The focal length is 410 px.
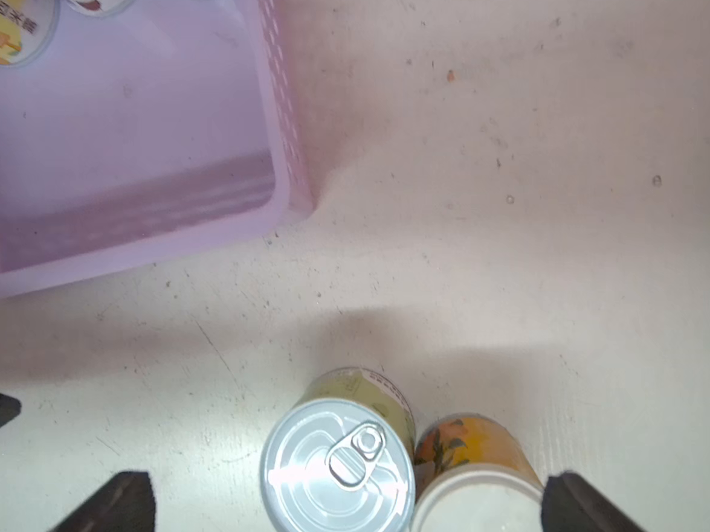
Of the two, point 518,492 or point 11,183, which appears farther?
point 11,183

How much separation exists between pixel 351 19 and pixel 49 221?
0.800 ft

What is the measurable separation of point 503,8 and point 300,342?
22.7 cm

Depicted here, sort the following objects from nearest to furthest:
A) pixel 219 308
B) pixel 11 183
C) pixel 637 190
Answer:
pixel 637 190
pixel 219 308
pixel 11 183

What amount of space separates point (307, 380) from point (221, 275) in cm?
8.6

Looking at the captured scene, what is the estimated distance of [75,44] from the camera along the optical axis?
11.23 inches

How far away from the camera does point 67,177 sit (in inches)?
11.19

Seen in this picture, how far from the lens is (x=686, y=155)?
8.90 inches

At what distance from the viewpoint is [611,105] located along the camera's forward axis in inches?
9.16

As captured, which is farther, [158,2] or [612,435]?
[158,2]

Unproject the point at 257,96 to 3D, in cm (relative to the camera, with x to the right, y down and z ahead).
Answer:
(-6.3, -10.2, 26.2)

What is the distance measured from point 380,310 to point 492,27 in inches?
6.79

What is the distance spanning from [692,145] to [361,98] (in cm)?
19.1

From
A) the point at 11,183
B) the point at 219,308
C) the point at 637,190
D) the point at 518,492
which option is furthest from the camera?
the point at 11,183

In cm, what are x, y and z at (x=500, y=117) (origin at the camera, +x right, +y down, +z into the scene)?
(8.7, -8.3, 24.2)

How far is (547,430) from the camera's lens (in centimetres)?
23.6

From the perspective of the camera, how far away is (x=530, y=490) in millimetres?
172

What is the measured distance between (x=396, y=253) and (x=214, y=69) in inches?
6.47

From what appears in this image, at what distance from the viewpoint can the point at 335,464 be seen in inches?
7.72

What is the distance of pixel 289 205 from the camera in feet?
0.572

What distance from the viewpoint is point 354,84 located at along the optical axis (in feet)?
0.837

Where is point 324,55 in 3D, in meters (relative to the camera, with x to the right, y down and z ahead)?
(-0.019, -0.125, 0.258)

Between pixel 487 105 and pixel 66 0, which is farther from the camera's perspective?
pixel 66 0
